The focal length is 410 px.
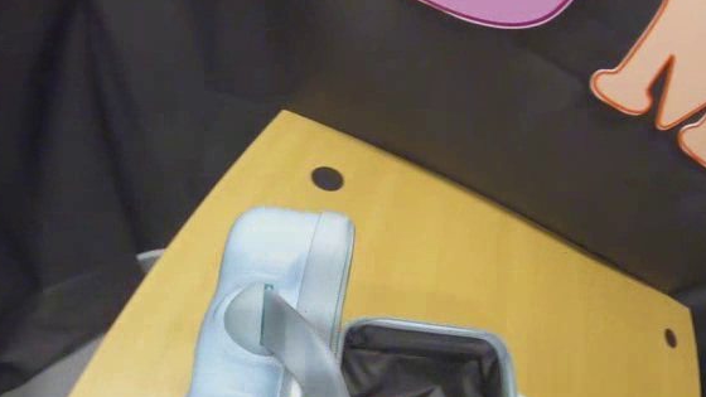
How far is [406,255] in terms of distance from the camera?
59.9 centimetres

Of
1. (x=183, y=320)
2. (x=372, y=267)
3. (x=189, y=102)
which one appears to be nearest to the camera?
(x=183, y=320)

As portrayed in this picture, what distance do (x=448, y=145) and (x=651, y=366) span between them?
646 mm

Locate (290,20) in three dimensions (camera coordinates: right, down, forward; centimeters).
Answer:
(-9.7, -32.9, 59.1)

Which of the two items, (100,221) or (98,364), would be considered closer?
(98,364)

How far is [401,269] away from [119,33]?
2.325 feet

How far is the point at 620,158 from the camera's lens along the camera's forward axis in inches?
22.17

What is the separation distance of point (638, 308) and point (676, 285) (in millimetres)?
130

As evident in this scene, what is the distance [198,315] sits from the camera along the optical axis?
432mm

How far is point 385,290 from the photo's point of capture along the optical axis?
0.542m

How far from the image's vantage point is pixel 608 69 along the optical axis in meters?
0.466

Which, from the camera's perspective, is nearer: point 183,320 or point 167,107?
point 183,320

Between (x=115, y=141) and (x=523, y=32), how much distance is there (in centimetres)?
86.2

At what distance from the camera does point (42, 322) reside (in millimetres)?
773

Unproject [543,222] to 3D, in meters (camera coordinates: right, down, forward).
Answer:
(0.376, 0.044, 0.732)

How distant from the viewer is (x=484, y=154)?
0.670m

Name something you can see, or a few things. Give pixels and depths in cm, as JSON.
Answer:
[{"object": "suitcase", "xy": [421, 393], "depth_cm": 42.9}]

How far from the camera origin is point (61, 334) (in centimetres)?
83.0
